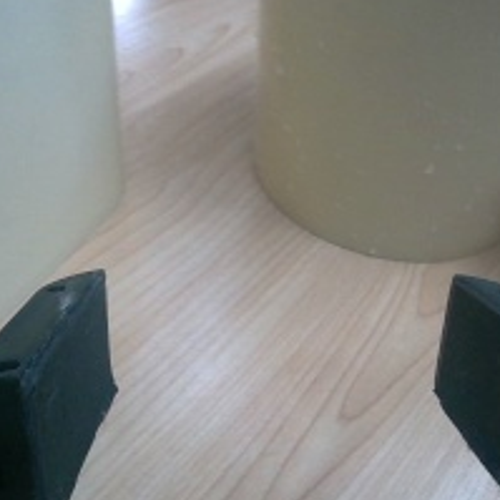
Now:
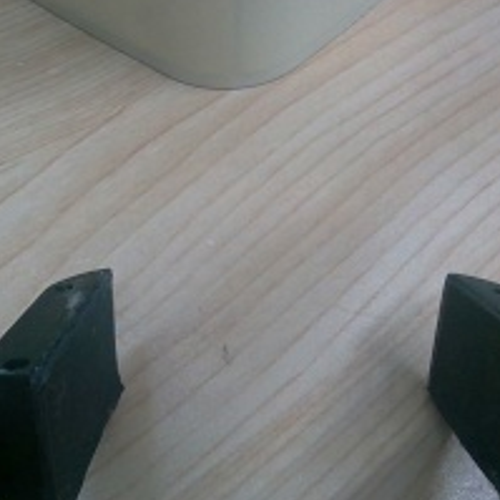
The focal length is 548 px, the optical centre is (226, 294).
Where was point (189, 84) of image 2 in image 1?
out of view
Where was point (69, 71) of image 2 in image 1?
out of view
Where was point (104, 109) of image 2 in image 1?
out of view
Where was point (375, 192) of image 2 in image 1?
hidden
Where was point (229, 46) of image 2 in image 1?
out of view
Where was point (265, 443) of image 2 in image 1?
out of view
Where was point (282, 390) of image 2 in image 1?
out of view
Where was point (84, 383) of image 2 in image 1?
on the gripper
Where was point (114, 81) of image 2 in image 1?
out of view
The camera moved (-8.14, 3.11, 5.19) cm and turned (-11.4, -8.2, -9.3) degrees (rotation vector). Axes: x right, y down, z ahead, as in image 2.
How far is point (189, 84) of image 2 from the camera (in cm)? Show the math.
In image 1: out of view, so can't triangulate
Depth ≈ 14.6 cm
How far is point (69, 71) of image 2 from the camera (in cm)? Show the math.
In image 1: out of view, so can't triangulate
Depth ≈ 15.0 cm
